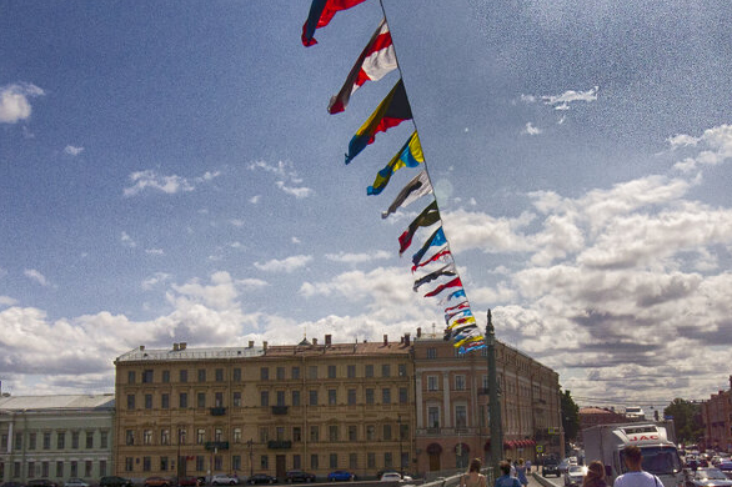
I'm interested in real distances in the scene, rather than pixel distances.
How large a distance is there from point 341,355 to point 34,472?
32171 millimetres

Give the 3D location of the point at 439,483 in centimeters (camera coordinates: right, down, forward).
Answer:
(126, 413, 1225)

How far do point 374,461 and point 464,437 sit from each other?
8.72 metres

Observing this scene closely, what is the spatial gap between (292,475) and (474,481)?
53897 mm

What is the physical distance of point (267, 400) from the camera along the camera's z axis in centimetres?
6960

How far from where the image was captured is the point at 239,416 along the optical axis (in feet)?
228

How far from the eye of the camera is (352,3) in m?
7.82

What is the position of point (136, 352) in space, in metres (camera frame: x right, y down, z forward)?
(-23.16, 11.31, 74.91)

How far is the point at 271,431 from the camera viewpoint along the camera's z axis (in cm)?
6856

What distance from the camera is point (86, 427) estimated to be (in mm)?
71320

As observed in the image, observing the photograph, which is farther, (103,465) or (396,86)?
(103,465)

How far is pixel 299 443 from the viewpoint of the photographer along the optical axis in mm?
67876

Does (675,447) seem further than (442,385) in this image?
No

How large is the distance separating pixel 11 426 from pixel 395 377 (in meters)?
38.0

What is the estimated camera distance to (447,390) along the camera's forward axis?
66.9m

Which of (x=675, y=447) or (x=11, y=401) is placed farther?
(x=11, y=401)

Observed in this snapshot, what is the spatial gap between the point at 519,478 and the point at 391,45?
7.93 meters

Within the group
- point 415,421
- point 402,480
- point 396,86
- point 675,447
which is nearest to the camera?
point 396,86

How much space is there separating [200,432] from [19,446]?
18638 millimetres

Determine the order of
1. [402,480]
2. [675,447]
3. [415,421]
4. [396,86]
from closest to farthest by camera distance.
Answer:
[396,86], [675,447], [402,480], [415,421]

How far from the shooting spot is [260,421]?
226 feet

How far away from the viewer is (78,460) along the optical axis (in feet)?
232

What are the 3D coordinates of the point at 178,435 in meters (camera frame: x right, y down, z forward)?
(-17.82, 18.43, 69.53)
